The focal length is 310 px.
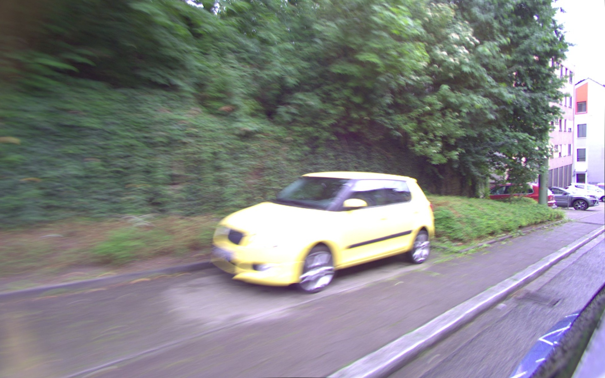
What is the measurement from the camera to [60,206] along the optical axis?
482cm

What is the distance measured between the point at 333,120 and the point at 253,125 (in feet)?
8.80

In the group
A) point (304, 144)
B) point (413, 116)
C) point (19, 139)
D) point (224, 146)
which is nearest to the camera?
point (19, 139)

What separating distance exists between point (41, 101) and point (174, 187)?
231 cm

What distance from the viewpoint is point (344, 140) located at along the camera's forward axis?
8.62 metres

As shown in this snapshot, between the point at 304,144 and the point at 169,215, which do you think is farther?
the point at 304,144

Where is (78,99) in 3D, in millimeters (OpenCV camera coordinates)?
(-3490, -1312, 4972)

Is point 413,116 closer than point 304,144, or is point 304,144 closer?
point 304,144

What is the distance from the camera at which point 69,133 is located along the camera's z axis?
4759mm

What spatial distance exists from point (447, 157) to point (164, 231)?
825 cm

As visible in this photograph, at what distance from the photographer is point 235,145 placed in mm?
6457

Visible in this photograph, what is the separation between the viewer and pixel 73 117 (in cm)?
473

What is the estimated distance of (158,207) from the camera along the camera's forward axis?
18.8ft

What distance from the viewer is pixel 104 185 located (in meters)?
5.13

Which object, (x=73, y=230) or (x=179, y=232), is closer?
(x=73, y=230)

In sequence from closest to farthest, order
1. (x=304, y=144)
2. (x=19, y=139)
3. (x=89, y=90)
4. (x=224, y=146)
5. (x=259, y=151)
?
1. (x=19, y=139)
2. (x=89, y=90)
3. (x=224, y=146)
4. (x=259, y=151)
5. (x=304, y=144)

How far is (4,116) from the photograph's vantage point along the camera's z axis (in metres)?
4.34

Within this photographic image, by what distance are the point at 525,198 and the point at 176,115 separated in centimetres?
1423

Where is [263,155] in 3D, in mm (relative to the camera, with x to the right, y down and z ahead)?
(-774, -658, 7033)

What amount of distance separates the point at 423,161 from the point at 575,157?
38824mm

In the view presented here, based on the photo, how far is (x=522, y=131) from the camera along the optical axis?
10.2 metres

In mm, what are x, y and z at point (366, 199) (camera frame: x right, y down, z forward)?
(1147, 232, 5245)

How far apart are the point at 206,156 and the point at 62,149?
223 centimetres
